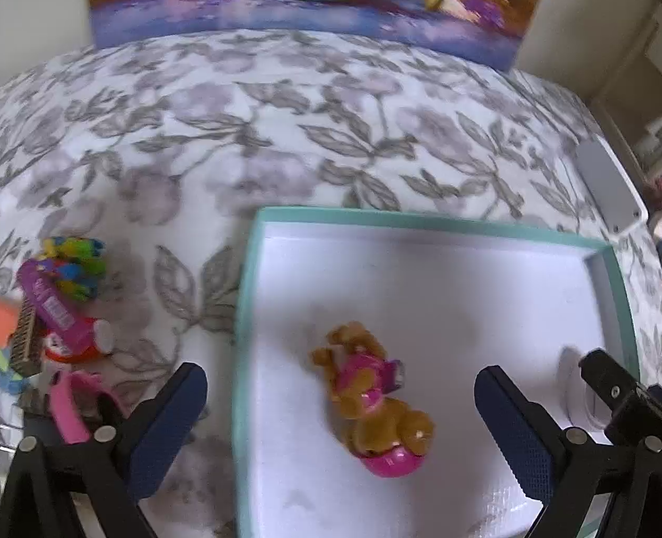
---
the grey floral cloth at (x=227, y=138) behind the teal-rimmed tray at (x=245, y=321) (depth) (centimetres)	7.4
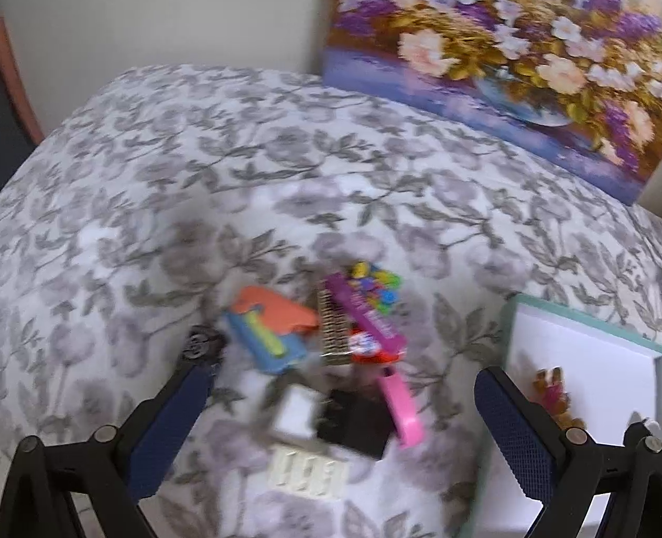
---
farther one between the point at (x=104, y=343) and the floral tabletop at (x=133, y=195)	floral tabletop at (x=133, y=195)
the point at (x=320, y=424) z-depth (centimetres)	19.3
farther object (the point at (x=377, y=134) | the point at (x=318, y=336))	point at (x=377, y=134)
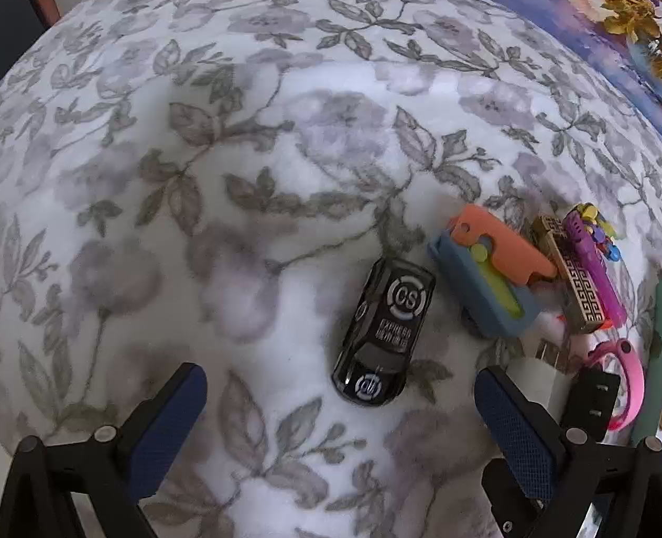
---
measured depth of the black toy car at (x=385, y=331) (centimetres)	13.1
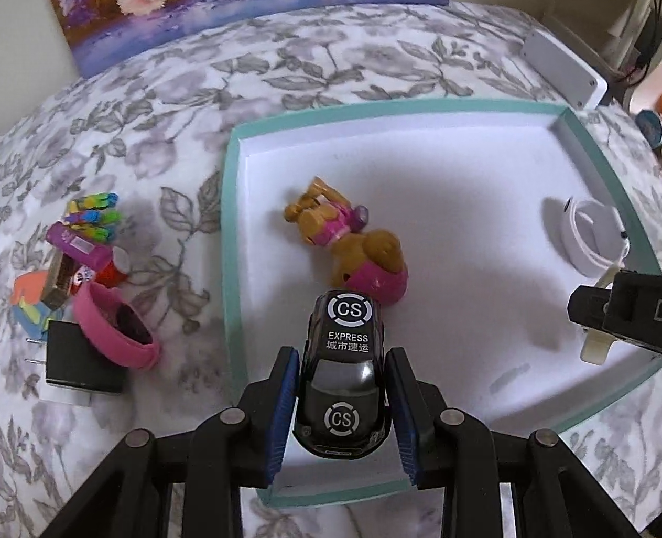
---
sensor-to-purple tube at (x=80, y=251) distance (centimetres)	16.8
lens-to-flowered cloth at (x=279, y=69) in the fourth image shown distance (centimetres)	27.0
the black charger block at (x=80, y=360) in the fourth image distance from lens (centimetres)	13.6
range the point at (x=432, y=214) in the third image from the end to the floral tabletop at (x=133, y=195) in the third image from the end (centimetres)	34.3
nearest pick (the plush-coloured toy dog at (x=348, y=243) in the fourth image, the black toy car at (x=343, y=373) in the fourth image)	black toy car
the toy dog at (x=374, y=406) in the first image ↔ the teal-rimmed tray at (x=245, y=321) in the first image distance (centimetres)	7.2
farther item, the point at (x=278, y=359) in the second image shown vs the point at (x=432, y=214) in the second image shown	point at (x=432, y=214) in the second image shown
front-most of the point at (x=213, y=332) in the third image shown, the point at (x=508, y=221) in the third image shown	point at (x=213, y=332) in the third image shown
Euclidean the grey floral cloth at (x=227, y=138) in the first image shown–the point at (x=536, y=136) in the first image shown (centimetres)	31.3
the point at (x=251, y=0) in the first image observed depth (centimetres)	26.9
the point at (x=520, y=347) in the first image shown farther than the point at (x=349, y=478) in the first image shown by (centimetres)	3.9
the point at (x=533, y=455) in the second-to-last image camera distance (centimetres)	6.3
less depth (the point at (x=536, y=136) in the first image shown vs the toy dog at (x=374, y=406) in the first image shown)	toy dog at (x=374, y=406) in the first image shown
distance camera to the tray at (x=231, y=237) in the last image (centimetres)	17.3
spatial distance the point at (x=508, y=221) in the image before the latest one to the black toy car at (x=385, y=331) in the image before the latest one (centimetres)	11.5
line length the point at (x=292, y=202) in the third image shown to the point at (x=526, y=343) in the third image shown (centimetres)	15.6
